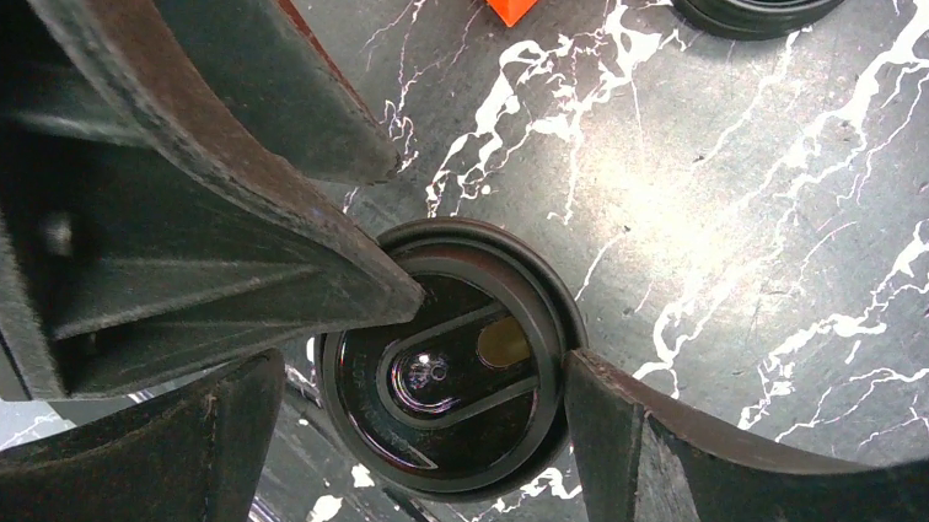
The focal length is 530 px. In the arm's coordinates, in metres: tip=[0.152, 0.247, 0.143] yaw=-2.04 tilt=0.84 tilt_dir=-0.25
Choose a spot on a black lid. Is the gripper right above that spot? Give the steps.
Black lid: at (466, 401)
Going straight down, the gripper lands at: (423, 355)
Gap right in the picture ≈ 0.012 m
Gap up in the picture ≈ -0.013 m
Picture right, in the arm's axes = (cos(yaw), sin(yaw)) = (cos(-2.04), sin(-2.04)) = (-0.452, -0.892)
Picture up, in the arm's axes = (-sin(yaw), cos(yaw)) = (0.892, -0.452)
Move = gap right * picture right + gap up * picture up = 0.012 * (-0.452, -0.892) + (-0.013) * (0.892, -0.452) = (-0.017, -0.005) m
New position = tip + move = (0.152, 0.247) + (-0.017, -0.005) = (0.135, 0.242) m
Length of the move = sqrt((-0.017)^2 + (-0.005)^2) = 0.018 m
Lined up (within 0.02 m)? 0.018 < 0.02, so yes
